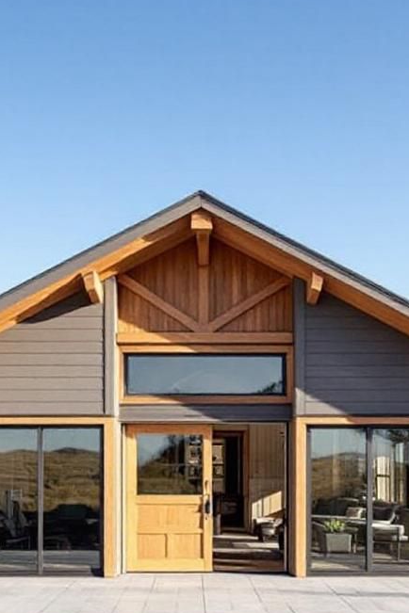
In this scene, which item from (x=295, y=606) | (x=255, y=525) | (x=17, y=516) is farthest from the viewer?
(x=255, y=525)

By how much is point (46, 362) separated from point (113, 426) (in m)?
1.44

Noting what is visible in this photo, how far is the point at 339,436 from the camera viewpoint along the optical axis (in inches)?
418

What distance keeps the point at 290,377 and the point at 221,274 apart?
6.36ft

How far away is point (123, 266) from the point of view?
10.7 m

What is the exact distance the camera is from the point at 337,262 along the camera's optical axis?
33.4 ft

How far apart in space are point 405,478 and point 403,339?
2.16 meters

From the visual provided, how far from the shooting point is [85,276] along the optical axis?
10.4 metres

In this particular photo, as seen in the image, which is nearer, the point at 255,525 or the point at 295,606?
the point at 295,606

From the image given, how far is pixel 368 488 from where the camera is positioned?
34.2 feet

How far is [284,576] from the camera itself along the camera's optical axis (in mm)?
10365

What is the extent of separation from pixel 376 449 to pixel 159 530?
3647 millimetres

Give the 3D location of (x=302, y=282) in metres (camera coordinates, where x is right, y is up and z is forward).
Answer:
(1.50, 0.35, 10.79)

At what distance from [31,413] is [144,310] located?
238 cm

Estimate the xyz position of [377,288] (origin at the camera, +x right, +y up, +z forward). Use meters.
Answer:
(2.49, 0.23, 10.09)

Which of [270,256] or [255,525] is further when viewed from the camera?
[255,525]

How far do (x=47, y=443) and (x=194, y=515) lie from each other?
2594mm

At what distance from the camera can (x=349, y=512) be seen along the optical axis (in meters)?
10.4

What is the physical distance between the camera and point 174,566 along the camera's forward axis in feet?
34.9

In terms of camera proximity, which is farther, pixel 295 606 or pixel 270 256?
pixel 270 256

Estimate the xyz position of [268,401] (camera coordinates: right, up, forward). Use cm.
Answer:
(99, -150, 1068)

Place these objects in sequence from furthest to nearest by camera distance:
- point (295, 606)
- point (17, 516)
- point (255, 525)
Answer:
1. point (255, 525)
2. point (17, 516)
3. point (295, 606)

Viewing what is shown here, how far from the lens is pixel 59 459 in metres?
10.5
